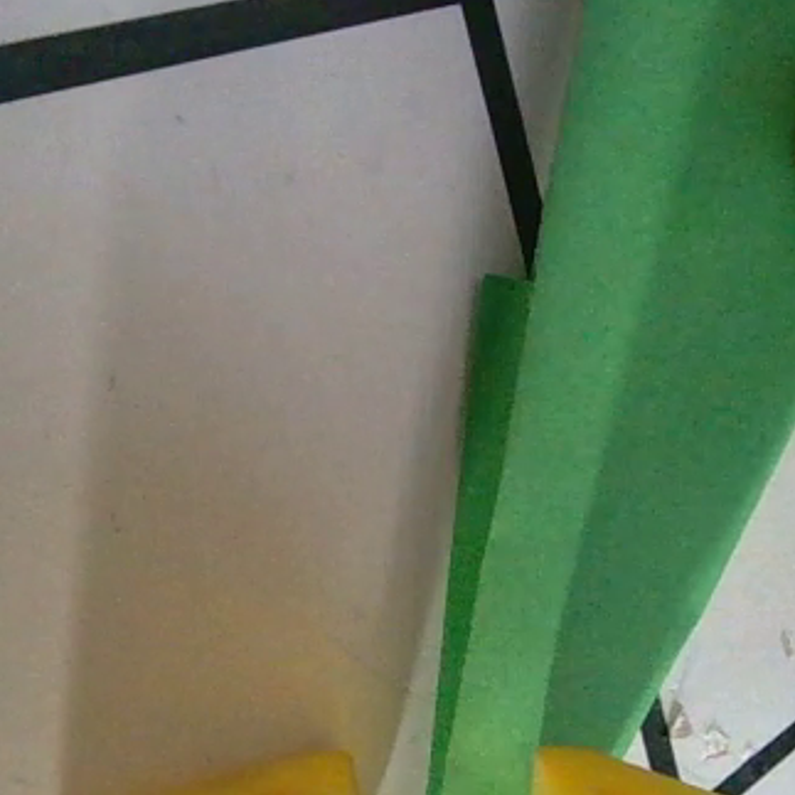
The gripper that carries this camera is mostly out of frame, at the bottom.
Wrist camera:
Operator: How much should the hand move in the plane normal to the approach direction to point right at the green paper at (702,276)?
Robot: Move 2.6 centimetres to the right and 4.4 centimetres up.
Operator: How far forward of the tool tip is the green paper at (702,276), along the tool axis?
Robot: 2.3 centimetres from the fingertips.
